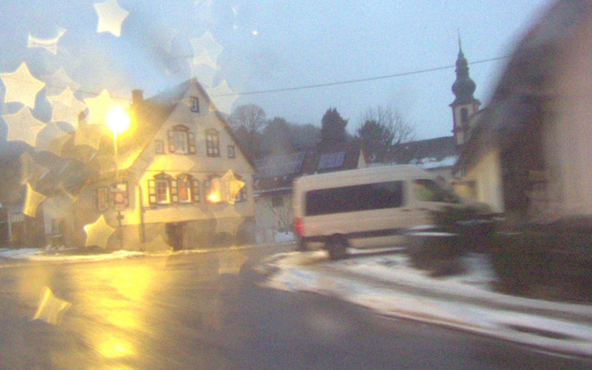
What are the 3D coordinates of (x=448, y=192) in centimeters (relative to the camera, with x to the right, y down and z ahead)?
(428, 23, 1360)

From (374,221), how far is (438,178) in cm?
218

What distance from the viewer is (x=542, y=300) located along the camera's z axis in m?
7.37

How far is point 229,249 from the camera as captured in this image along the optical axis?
2761 centimetres

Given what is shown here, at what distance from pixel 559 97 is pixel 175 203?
20463 millimetres

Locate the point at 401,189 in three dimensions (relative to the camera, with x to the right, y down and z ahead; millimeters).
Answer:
(3027, 126, 13738)

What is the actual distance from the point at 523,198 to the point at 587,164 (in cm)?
451

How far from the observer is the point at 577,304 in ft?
22.9

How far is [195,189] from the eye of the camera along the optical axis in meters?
26.2

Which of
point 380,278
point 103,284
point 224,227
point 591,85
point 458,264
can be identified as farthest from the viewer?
point 224,227

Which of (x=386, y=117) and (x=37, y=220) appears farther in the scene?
(x=386, y=117)

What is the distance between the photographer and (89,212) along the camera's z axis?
26.7 metres

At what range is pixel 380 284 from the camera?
9.46m

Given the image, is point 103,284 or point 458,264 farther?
point 103,284

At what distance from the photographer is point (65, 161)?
108ft

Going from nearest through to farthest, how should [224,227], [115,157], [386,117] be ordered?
[115,157]
[224,227]
[386,117]

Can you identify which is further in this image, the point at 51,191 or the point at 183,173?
the point at 51,191

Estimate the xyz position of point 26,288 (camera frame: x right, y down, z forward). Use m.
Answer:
(-6.27, 2.32, 10.09)

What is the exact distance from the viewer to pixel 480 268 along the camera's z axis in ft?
29.9

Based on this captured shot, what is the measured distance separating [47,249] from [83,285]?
933 inches

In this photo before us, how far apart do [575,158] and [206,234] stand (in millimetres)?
21664

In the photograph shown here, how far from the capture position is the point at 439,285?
8914mm

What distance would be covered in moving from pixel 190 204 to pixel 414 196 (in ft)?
51.0
